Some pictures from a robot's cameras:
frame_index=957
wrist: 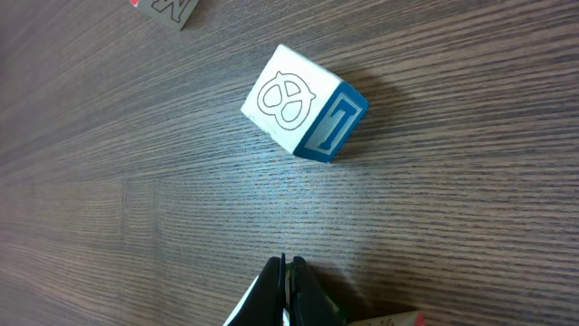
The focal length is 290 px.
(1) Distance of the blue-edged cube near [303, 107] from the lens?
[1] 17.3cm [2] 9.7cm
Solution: 2
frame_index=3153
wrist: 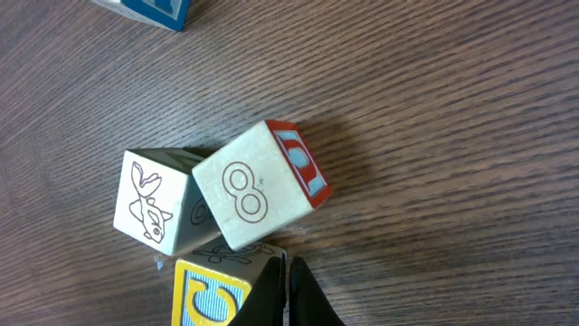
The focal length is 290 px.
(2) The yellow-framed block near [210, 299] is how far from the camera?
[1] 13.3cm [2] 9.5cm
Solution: 2
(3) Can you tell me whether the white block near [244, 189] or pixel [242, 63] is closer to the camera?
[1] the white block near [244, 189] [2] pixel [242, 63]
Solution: 1
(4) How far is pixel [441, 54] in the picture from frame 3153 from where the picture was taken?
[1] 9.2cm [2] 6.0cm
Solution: 1
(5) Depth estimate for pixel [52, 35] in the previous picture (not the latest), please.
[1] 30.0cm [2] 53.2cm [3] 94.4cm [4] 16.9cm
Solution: 1
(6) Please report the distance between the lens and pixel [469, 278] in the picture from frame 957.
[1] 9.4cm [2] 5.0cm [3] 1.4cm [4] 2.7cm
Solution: 1
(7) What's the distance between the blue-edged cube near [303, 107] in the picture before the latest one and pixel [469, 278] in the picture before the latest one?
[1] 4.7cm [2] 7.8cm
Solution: 2
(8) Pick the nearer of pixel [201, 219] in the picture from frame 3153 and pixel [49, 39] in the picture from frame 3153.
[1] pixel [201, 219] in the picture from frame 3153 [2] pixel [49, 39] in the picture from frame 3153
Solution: 1
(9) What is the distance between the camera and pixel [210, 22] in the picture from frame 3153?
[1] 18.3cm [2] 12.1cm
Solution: 2
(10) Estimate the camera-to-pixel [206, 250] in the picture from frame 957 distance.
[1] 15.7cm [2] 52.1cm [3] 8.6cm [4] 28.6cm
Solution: 1
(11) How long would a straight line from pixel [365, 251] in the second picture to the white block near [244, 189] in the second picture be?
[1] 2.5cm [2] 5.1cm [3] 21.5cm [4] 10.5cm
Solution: 2
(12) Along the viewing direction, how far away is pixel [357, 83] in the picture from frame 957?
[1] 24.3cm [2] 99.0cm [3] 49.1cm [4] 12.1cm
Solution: 4
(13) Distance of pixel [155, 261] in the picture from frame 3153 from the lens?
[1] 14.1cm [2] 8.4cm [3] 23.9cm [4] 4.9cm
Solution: 1
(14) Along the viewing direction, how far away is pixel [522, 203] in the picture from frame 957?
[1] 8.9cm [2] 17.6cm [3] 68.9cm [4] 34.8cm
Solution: 1
